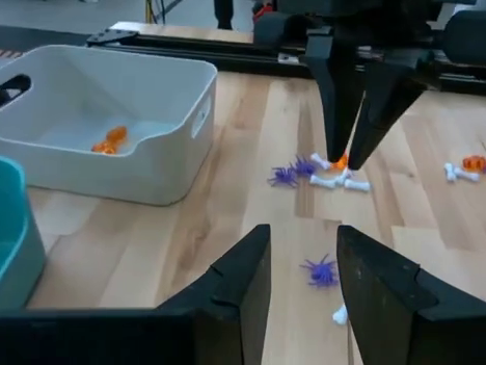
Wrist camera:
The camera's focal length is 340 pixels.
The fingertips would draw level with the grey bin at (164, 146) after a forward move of 154 mm.
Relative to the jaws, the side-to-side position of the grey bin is 95 mm to the left.
